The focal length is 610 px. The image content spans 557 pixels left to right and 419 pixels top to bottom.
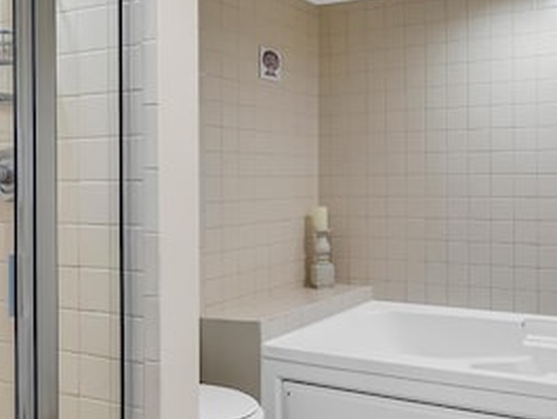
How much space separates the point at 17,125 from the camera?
1707mm

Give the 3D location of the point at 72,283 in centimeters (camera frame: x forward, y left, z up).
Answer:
(181, 54, -19)

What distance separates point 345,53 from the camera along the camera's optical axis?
3.73 m

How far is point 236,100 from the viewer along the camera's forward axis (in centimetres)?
322

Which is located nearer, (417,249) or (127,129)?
(127,129)

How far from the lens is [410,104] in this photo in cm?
349

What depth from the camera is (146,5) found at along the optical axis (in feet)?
5.66

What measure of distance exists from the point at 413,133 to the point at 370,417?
166 centimetres

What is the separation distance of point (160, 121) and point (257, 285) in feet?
5.81

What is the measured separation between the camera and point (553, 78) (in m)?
2.99

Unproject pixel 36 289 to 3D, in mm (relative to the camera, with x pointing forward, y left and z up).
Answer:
(1747, 603, -201)

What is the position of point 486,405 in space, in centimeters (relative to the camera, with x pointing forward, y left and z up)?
(227, -80, -74)

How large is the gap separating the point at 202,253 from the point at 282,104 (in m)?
1.02

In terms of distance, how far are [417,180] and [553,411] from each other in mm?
1647

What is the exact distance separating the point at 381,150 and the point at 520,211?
2.97ft

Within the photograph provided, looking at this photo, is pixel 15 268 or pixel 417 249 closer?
pixel 15 268

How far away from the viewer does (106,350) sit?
1.83m

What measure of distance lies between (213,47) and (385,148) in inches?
46.1

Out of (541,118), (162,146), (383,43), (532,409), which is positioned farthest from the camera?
(383,43)

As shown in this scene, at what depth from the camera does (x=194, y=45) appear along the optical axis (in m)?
1.81

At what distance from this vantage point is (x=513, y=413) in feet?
7.25

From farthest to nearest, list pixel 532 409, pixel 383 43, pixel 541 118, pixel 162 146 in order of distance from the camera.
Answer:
pixel 383 43 > pixel 541 118 > pixel 532 409 > pixel 162 146

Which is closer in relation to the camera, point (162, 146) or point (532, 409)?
point (162, 146)
